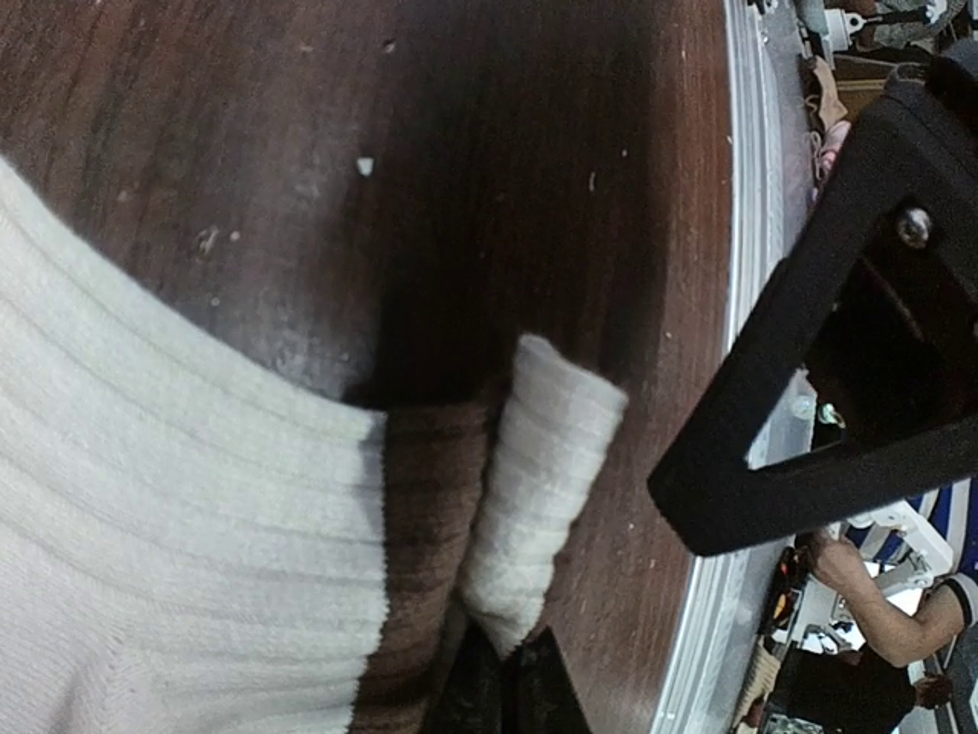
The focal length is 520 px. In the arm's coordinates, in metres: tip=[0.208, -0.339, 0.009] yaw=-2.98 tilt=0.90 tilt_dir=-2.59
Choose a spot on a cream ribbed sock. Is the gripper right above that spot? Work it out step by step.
Cream ribbed sock: at (561, 413)
Where the gripper would land: (472, 631)
Offset right in the image ≈ 0.001 m
Offset up in the image ≈ 0.049 m
Image right, in the arm's axes = (cos(yaw), sin(yaw)) = (cos(-2.98), sin(-2.98)) = (-0.987, -0.161)
Image up, in the arm's axes = (-sin(yaw), cos(yaw)) = (0.161, -0.987)
Move = offset right · image right + offset up · image up = 0.001 · (-0.987, -0.161) + 0.049 · (0.161, -0.987) = (0.007, -0.049) m
Target = tip + move = (0.208, -0.339) + (0.007, -0.049) = (0.215, -0.388) m
Distance to move = √(0.007² + (-0.049)²) = 0.049 m
Lined up (within 0.02 m)? 0.049 ≥ 0.02, so no
